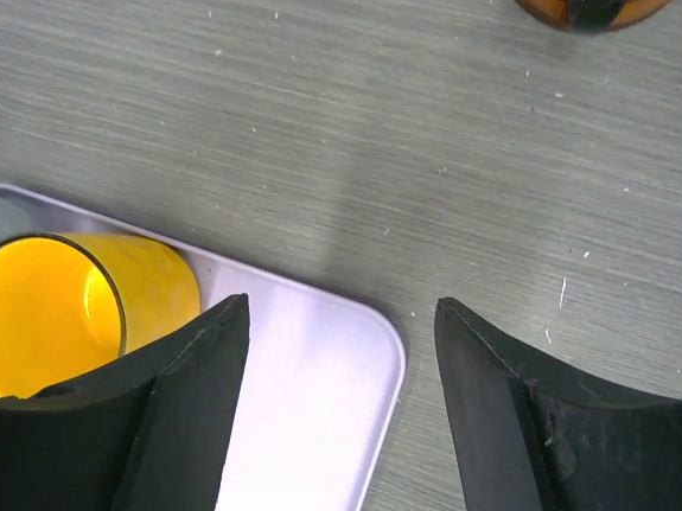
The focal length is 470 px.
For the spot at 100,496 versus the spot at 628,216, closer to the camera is the spot at 100,496.
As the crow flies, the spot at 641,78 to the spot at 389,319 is 19.4 centimeters.
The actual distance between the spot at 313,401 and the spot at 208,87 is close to 20.5 centimeters.
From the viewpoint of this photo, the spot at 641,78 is 25.1 centimeters away.
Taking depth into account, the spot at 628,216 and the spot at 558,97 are 7.7 centimeters apart.
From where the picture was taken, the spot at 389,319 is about 27.8 centimeters away.
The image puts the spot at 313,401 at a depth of 28.5 centimeters.
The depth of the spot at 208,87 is 28.9 centimeters.
